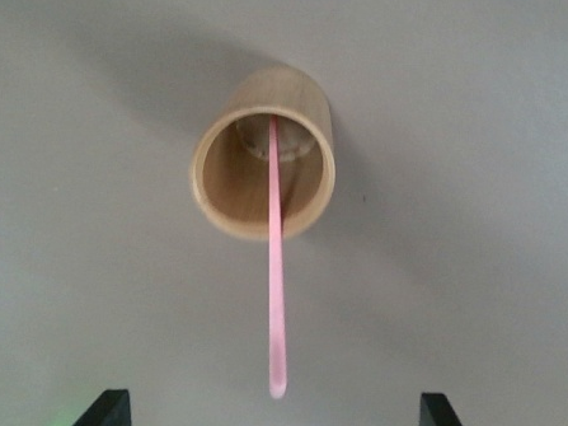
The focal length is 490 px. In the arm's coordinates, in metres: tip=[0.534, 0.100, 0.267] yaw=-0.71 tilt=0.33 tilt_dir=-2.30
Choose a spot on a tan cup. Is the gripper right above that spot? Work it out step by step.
Tan cup: at (229, 162)
Where the gripper would land: (293, 217)
Gap right in the picture ≈ -0.045 m
Gap up in the picture ≈ 0.018 m
Picture right, in the arm's axes = (cos(yaw), sin(yaw)) = (cos(-0.71), sin(-0.71)) = (0.758, -0.652)
Picture up, in the arm's axes = (-sin(yaw), cos(yaw)) = (0.652, 0.758)
Move = gap right × picture right + gap up × picture up = -0.045 × (0.758, -0.652) + 0.018 × (0.652, 0.758) = (-0.022, 0.043) m
Goal = tip + move = (0.534, 0.100) + (-0.022, 0.043) = (0.512, 0.143) m
Length of the move = √((-0.022)² + 0.043²) = 0.048 m
Lined up (within 0.02 m)? 0.048 ≥ 0.02, so no
